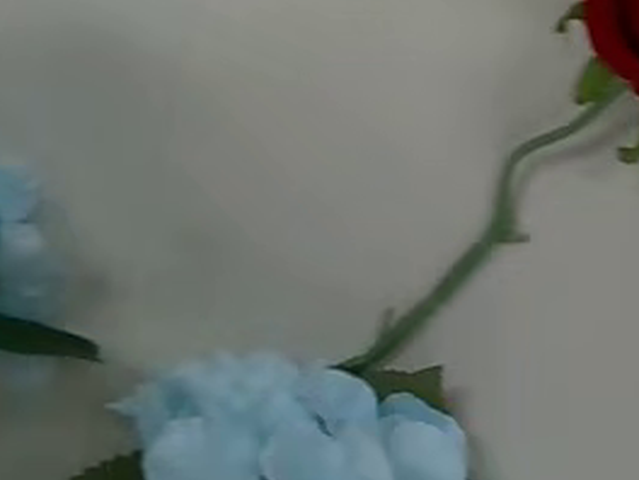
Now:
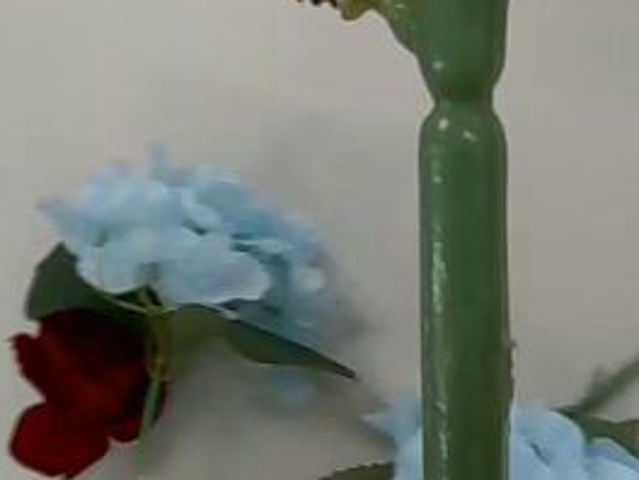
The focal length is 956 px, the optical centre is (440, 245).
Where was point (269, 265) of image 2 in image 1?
out of view
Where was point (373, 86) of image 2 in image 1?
out of view
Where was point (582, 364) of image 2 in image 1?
[367, 307]
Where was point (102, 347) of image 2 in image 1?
out of view
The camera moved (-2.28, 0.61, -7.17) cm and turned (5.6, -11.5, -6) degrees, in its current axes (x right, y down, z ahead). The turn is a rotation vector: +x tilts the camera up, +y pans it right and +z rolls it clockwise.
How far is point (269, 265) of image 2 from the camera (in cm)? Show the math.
Match in image 1: out of view, so can't triangulate
Depth ≈ 48.3 cm
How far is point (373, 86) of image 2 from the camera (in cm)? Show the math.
Match in image 1: out of view, so can't triangulate
Depth ≈ 52.2 cm
